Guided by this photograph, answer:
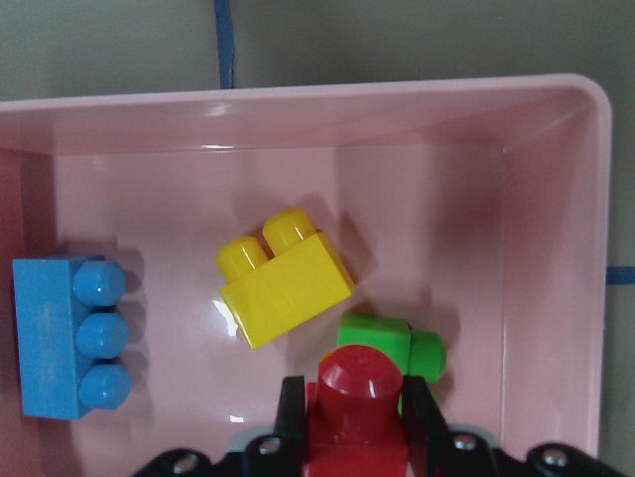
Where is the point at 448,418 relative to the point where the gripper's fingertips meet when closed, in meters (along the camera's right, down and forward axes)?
(0.065, 0.049, 0.113)

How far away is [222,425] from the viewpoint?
0.29 m

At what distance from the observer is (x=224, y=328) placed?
28.8cm

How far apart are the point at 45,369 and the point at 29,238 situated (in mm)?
88

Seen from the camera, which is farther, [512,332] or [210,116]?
[512,332]

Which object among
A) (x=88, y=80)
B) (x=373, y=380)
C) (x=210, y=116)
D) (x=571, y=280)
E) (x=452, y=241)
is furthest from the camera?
(x=88, y=80)

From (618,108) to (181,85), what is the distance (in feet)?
0.82

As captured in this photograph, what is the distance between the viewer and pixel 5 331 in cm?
29.3

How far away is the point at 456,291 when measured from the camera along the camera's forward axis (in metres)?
0.27

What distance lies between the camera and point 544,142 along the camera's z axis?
0.668 ft

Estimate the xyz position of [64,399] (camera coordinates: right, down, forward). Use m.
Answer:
(-0.150, 0.095, 0.271)

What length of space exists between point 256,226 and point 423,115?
0.12 m

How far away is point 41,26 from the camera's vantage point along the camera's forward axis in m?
0.29

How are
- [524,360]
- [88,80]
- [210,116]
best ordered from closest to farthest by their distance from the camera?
[210,116] < [524,360] < [88,80]

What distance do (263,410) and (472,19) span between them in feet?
0.86

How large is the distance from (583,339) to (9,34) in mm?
365

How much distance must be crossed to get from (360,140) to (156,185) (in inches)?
5.14

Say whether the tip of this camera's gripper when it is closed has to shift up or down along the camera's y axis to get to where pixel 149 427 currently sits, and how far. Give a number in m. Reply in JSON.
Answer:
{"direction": "down", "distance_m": 0.066}

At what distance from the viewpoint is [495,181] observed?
25.9 cm

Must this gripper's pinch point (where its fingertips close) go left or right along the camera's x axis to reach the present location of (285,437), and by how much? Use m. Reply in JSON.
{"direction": "left", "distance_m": 0.020}

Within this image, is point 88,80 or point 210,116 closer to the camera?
point 210,116

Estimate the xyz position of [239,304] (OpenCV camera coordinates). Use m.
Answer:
(-0.043, 0.036, 0.251)

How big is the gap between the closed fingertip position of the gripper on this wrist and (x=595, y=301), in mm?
92

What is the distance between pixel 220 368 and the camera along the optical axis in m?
0.29

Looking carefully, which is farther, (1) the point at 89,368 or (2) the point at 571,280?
(1) the point at 89,368

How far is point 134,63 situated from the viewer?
0.936ft

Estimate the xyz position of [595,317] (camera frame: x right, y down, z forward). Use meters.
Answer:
(0.097, 0.028, 0.161)
